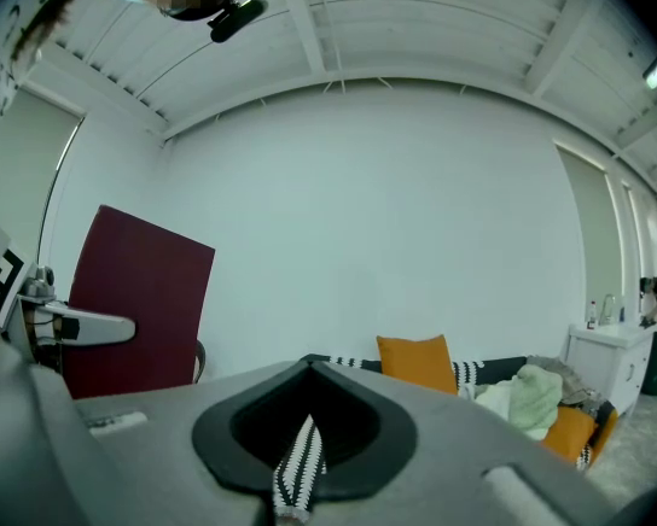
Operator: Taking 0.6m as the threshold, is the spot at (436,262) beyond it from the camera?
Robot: yes
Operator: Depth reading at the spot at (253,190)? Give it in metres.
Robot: approx. 1.179m
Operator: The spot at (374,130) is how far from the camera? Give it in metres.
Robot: approx. 1.091m
